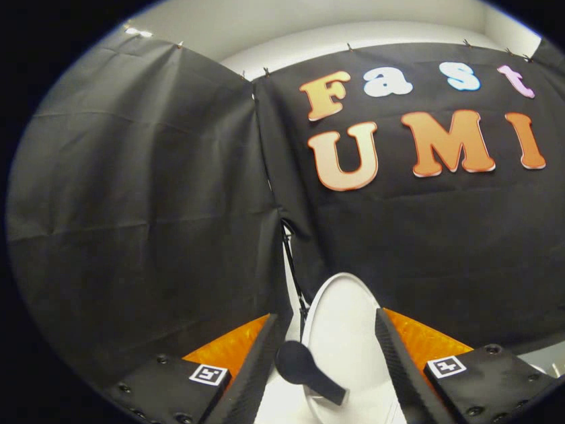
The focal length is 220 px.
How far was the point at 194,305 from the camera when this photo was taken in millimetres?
689

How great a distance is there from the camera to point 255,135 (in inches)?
47.91

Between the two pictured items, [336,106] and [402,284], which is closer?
[402,284]

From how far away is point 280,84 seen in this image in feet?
3.901

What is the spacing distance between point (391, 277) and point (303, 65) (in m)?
1.504

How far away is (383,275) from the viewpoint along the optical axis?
3.086 ft

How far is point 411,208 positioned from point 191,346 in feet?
3.588

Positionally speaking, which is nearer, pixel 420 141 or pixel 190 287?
pixel 190 287

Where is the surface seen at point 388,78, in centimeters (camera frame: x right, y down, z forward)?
(48.5, -80.5, 83.3)

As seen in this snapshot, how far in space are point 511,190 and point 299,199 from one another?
109.0 centimetres

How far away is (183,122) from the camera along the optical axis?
798mm

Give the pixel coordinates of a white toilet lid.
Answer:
[342, 326]

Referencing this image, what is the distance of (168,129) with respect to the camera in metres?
0.731

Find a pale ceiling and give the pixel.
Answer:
(305,10)

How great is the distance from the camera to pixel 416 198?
2.693 ft

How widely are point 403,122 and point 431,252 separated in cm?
69.4

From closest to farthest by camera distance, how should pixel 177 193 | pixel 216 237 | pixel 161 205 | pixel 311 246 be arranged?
pixel 161 205, pixel 177 193, pixel 216 237, pixel 311 246

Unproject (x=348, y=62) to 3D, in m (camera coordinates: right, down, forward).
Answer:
(0.309, -1.002, 0.945)

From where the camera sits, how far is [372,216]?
3.117 feet
